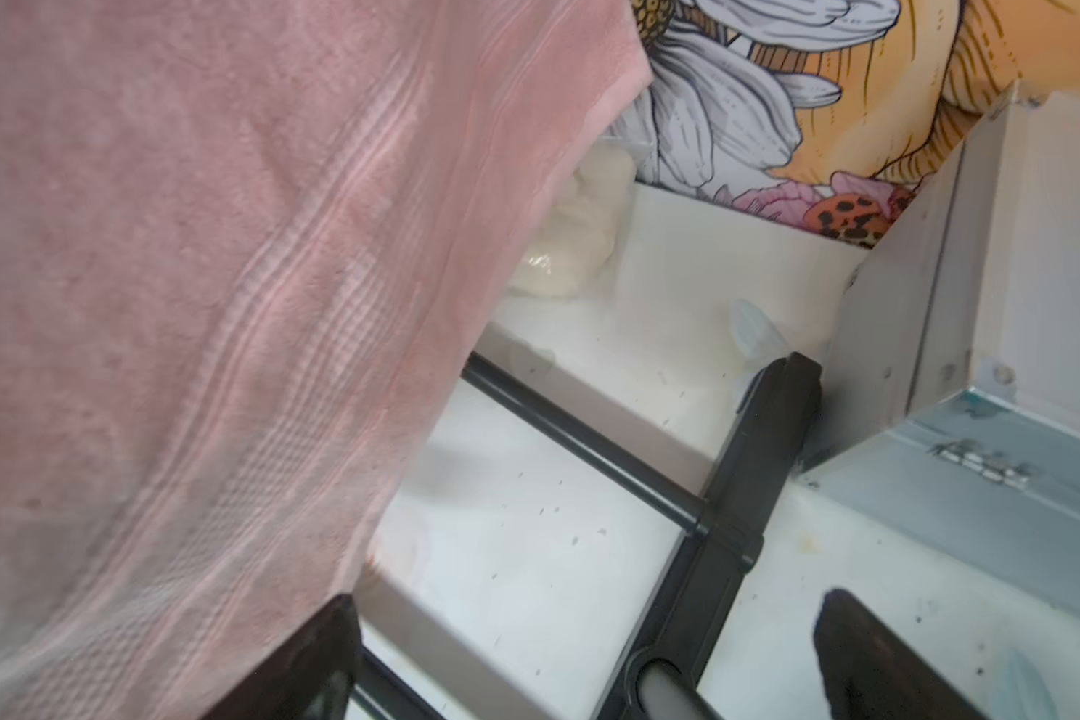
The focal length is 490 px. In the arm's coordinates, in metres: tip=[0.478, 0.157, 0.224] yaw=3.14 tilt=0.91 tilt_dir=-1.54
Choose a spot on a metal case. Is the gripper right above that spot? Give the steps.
Metal case: at (1059, 413)
Going straight down, the gripper lands at: (601, 594)
Offset right in the picture: about 0.158 m
Offset up in the picture: about 0.055 m
Picture right, in the arm's axes = (cos(yaw), sin(yaw)) = (cos(3.14), sin(3.14)) = (-1.000, 0.002)
Picture up, in the arm's axes = (-sin(yaw), cos(yaw)) = (-0.002, -1.000)
Move = offset right * picture right + offset up * picture up = 0.158 * (-1.000, 0.002) + 0.055 * (-0.002, -1.000) = (-0.158, -0.055) m
New position = tip + move = (0.478, 0.157) + (-0.158, -0.055) = (0.320, 0.102) m
Length of the move = sqrt((-0.158)^2 + (-0.055)^2) = 0.167 m
Lined up (within 0.02 m)? 0.167 >= 0.02, so no
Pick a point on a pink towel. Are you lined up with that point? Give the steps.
Pink towel: at (255, 101)
Going straight down, the gripper lands at: (601, 594)
Offset right in the picture: about -0.078 m
Offset up in the picture: about 0.100 m
Picture right, in the arm's axes = (cos(yaw), sin(yaw)) = (cos(3.14), sin(3.14)) = (-1.000, 0.002)
Picture up, in the arm's axes = (-sin(yaw), cos(yaw)) = (-0.002, -1.000)
Move = offset right * picture right + offset up * picture up = -0.078 * (-1.000, 0.002) + 0.100 * (-0.002, -1.000) = (0.078, -0.100) m
New position = tip + move = (0.478, 0.157) + (0.078, -0.100) = (0.556, 0.057) m
Length of the move = sqrt(0.078^2 + (-0.100)^2) = 0.127 m
Lined up (within 0.02 m)? 0.127 >= 0.02, so no
